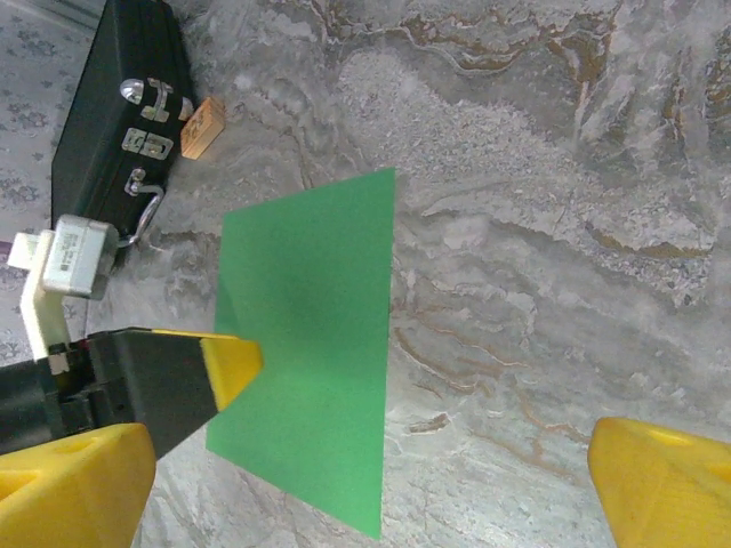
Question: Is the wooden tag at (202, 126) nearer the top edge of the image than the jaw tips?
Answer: Yes.

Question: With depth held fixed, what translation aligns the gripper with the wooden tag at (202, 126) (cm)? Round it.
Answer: Left 15 cm / up 2 cm.

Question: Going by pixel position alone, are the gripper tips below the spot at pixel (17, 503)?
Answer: No.

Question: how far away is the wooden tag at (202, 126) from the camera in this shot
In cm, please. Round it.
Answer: 40 cm.

